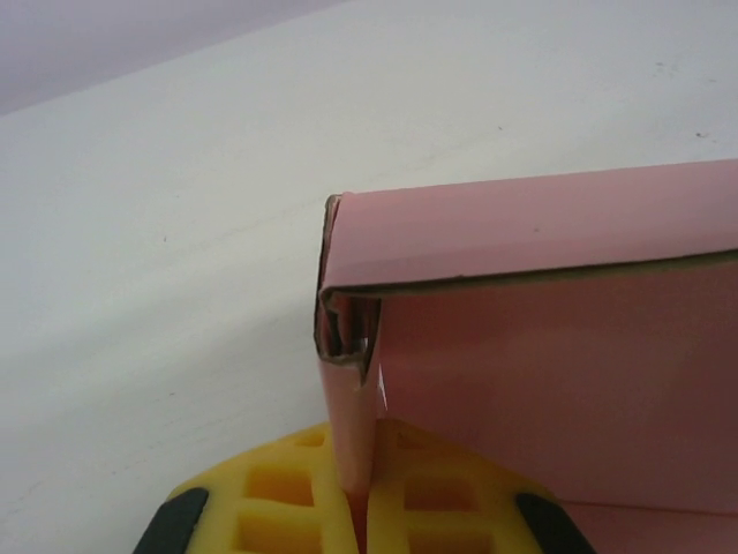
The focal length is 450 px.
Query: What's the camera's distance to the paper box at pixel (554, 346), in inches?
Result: about 4.0 in
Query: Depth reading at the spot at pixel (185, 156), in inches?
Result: about 11.5 in
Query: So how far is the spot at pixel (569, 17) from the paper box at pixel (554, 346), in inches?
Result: about 12.5 in
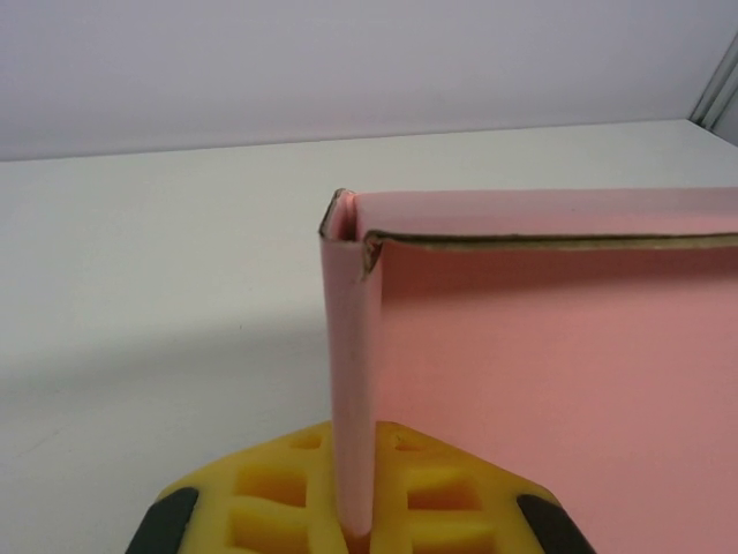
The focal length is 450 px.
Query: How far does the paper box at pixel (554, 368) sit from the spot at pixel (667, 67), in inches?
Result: about 26.3 in
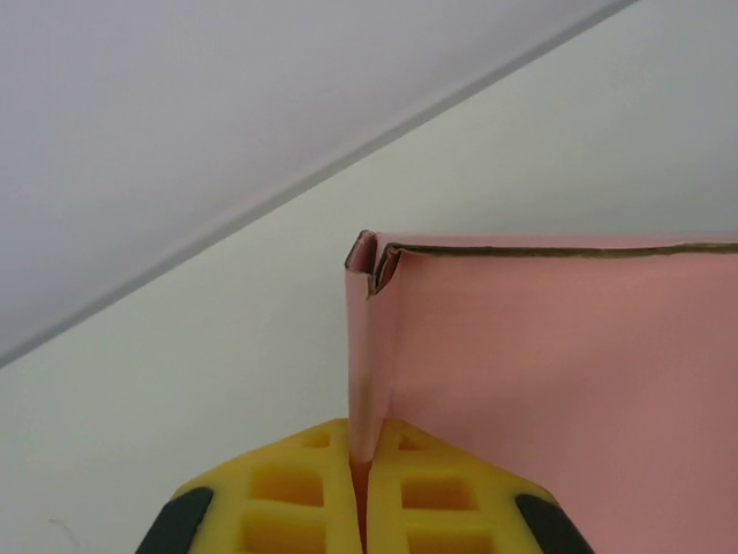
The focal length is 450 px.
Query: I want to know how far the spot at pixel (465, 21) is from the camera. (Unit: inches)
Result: about 16.9 in
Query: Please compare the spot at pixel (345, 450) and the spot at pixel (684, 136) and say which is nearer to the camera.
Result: the spot at pixel (345, 450)
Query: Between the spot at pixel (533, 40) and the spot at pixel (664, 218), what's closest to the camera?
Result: the spot at pixel (664, 218)
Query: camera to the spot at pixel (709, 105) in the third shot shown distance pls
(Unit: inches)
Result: about 13.9 in
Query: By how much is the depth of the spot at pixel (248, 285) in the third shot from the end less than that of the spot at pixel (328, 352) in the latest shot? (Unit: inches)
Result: 6.0 in
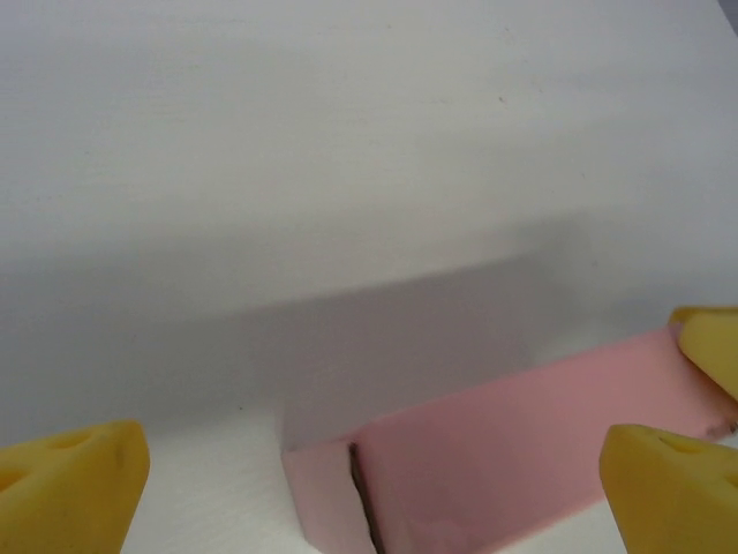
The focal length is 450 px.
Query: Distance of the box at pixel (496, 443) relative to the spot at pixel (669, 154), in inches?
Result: about 14.6 in
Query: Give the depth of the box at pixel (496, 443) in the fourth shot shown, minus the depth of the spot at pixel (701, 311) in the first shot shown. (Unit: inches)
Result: 1.4 in
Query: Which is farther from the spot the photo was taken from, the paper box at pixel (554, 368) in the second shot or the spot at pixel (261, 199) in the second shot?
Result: the spot at pixel (261, 199) in the second shot
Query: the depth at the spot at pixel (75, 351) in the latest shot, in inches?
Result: about 7.5 in
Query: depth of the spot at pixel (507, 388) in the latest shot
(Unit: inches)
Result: about 5.5 in
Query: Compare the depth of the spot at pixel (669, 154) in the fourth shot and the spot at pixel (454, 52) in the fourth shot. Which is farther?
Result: the spot at pixel (669, 154) in the fourth shot
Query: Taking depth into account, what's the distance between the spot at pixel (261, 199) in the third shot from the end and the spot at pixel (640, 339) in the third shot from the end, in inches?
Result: about 13.9 in
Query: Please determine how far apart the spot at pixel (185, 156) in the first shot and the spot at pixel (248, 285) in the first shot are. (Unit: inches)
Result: about 5.3 in
